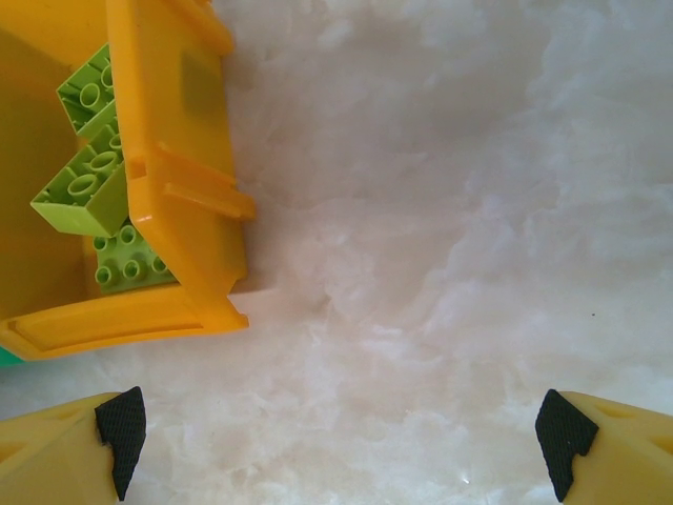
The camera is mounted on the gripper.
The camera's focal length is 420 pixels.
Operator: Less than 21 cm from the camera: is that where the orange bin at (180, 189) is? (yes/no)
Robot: Yes
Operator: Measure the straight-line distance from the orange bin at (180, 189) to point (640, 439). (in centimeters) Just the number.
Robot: 14.1
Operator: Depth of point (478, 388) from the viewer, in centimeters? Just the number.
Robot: 16.9
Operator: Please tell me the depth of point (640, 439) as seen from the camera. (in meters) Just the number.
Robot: 0.067
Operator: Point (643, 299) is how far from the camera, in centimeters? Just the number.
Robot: 15.3
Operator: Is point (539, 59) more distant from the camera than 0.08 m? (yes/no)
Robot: Yes
